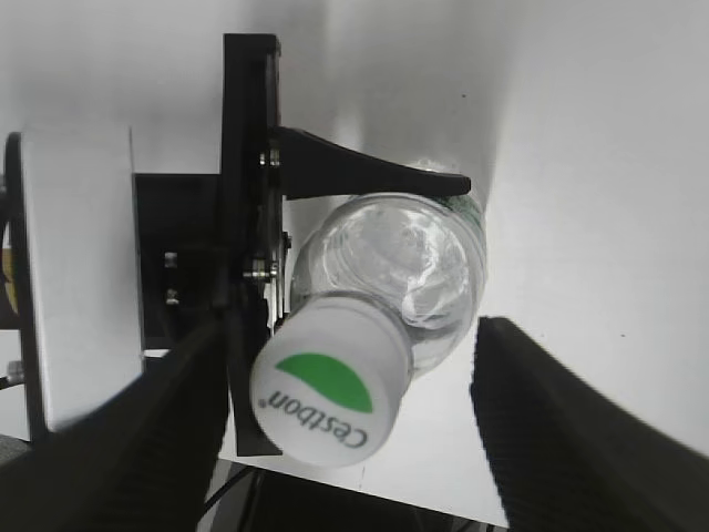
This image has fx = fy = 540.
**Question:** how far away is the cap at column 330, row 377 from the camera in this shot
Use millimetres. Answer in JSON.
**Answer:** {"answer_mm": 112}

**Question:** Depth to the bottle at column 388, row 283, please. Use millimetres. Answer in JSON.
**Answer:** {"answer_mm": 173}

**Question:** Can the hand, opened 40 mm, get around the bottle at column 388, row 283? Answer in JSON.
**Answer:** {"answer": false}

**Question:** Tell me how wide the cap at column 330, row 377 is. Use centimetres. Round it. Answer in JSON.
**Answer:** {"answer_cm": 3}

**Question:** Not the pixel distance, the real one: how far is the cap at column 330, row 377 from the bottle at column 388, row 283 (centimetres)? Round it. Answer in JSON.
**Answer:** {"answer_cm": 6}

